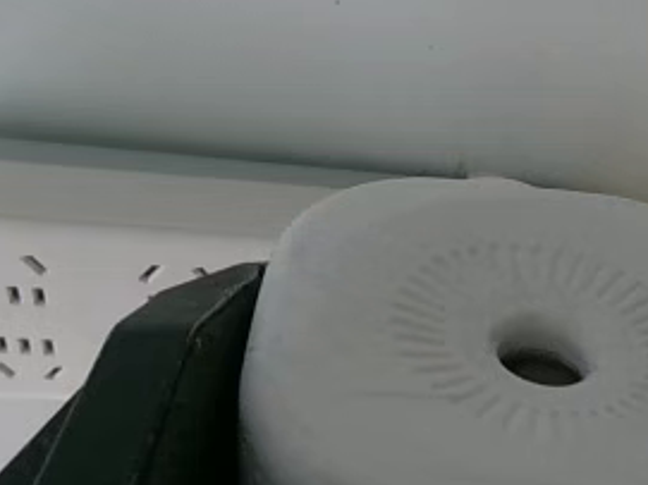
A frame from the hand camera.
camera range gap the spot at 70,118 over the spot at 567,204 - 131 mm.
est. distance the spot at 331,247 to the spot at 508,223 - 20 mm.
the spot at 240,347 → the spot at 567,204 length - 41 mm.
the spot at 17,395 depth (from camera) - 275 mm.
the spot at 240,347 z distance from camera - 90 mm.
